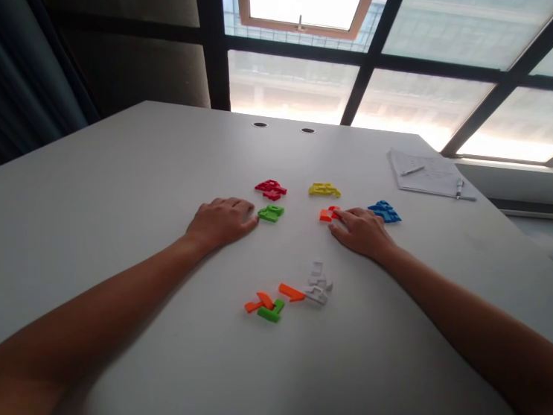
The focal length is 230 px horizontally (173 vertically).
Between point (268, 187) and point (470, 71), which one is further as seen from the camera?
point (470, 71)

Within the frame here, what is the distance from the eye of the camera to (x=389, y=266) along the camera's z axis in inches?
14.67

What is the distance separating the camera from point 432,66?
4.298 ft

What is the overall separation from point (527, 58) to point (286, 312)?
2061 mm

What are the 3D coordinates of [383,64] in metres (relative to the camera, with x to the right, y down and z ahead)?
(0.571, -1.014, 1.290)

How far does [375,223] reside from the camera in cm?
42.2

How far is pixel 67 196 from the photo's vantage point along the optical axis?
0.994m

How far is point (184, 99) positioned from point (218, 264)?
5.178ft

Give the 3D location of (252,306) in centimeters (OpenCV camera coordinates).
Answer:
(-3.4, 18.5, 31.6)

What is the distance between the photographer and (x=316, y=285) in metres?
0.349

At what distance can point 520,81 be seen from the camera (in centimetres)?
132.8

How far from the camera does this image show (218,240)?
39.3cm

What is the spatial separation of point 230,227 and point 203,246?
6.6cm

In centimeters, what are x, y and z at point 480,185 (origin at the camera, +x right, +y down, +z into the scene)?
(163.8, -22.9, 182.0)

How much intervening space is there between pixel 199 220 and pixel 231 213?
58mm

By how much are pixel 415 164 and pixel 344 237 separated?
0.555 meters

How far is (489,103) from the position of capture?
1.481 meters

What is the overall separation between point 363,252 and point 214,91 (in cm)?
159.5

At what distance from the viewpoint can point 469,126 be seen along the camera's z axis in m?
1.569
